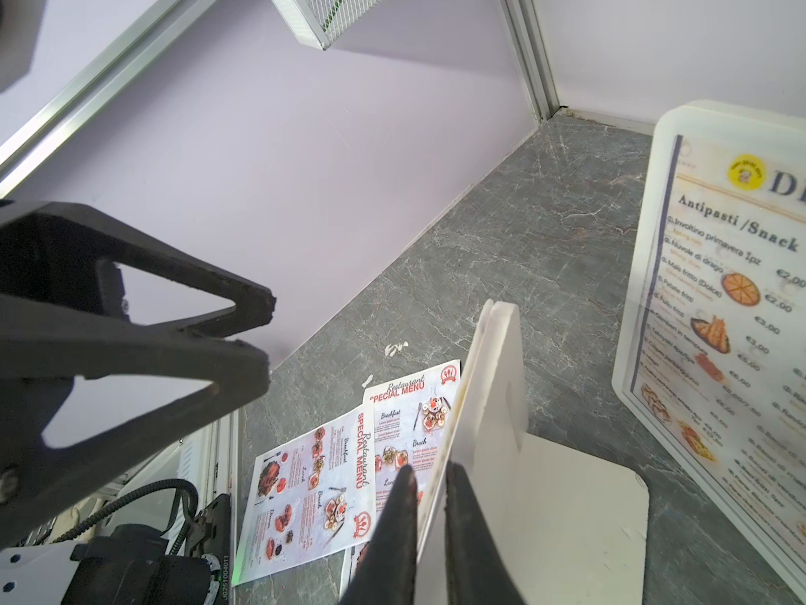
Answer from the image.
left shift needed to align gripper with the dim sum inn menu seen at (762, 376)? True or false?
Answer:
False.
